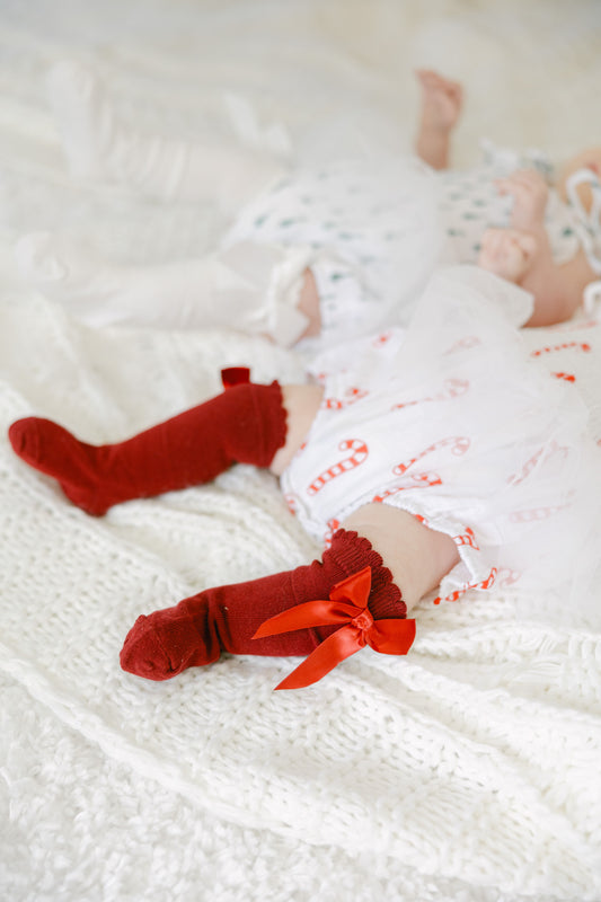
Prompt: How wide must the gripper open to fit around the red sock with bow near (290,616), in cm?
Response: My estimate is 6.3 cm.

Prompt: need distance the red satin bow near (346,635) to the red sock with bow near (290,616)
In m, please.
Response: About 0.033 m, straight-line.

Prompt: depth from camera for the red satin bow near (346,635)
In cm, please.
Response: The camera is 66.7 cm from the red satin bow near (346,635).

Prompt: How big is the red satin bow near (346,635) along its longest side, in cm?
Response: I'd put the red satin bow near (346,635) at 9.0 cm.

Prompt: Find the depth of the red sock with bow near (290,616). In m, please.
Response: It's about 0.668 m away.

